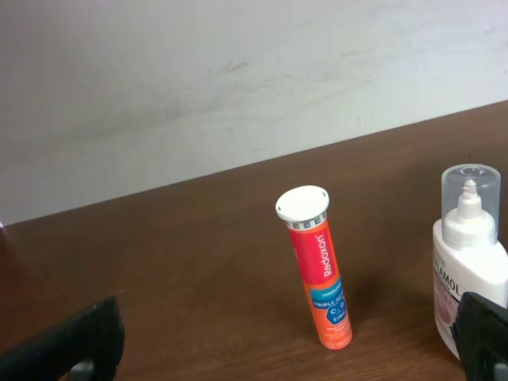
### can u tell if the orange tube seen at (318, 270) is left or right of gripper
Right

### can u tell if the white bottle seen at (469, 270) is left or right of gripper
Right

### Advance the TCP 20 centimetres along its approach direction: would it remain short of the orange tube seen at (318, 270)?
Nope

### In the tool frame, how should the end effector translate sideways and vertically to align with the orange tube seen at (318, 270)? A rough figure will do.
0.02 metres to the right / 0.08 metres down

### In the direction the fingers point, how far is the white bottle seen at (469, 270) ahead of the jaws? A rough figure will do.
0.09 metres

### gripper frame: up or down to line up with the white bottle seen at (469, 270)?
Down

